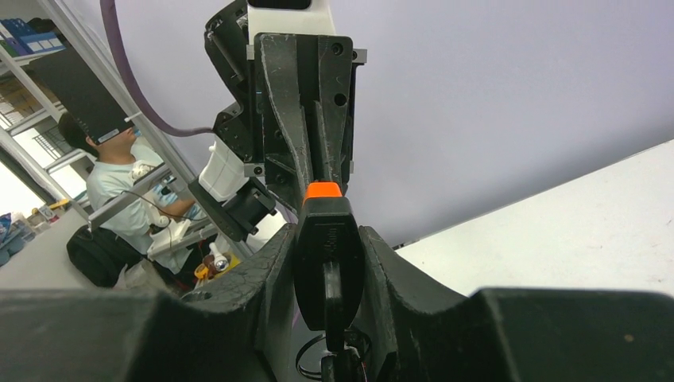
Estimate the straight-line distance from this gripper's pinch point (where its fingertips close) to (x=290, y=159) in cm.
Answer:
7.8

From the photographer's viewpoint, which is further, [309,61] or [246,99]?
[246,99]

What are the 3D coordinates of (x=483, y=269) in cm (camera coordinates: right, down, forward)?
(29.5, 15.6, 68.0)

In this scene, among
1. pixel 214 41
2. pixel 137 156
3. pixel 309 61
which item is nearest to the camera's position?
pixel 309 61

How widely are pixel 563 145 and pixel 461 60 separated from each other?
1.071 ft

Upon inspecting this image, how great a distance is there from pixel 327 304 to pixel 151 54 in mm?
684

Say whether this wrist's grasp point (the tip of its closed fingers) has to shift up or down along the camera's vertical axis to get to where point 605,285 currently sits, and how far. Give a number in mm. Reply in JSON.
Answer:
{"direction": "down", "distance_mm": 135}

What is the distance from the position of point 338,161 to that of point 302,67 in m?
0.07

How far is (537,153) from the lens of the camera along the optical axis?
77.9 centimetres

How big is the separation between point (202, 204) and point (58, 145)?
264.0cm

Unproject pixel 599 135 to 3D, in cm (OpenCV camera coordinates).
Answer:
(59.5, -12.3, 76.4)

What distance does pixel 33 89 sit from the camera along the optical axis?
79.56 inches

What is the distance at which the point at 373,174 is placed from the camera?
0.79 metres

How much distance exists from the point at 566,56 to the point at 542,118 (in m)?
0.13

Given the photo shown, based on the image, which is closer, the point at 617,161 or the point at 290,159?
the point at 290,159

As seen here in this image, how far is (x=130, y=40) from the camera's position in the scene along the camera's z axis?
61.6 centimetres

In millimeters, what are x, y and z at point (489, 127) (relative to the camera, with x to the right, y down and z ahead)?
(334, -135, 742)

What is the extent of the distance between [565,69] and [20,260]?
2793mm

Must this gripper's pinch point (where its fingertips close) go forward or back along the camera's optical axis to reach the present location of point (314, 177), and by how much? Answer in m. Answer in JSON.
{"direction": "forward", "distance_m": 0.034}

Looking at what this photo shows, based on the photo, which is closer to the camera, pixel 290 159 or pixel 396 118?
pixel 290 159

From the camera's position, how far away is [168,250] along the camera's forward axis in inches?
55.29

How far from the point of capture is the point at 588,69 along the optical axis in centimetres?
69.0

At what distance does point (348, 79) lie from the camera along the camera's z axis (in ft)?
0.68

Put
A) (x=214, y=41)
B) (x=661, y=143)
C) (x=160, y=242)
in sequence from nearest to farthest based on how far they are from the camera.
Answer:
1. (x=214, y=41)
2. (x=661, y=143)
3. (x=160, y=242)

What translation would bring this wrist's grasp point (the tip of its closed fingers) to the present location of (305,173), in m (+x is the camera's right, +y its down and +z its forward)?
(-0.012, -0.027, 0.028)

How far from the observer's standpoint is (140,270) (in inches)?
93.87

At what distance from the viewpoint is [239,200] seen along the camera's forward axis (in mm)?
554
